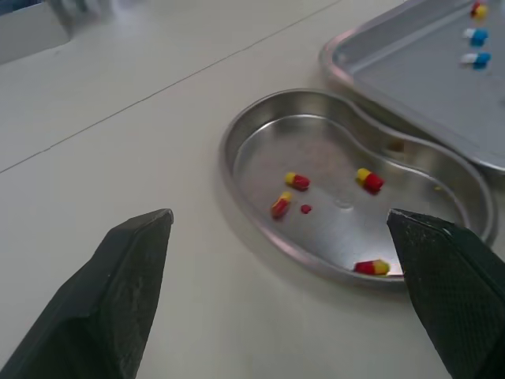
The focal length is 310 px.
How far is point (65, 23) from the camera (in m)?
0.47
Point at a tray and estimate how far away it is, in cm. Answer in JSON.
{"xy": [311, 133], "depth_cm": 25.1}
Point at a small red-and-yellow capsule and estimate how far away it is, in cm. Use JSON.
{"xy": [281, 205], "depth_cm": 21.3}
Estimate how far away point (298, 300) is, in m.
0.17
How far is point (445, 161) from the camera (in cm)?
19.5
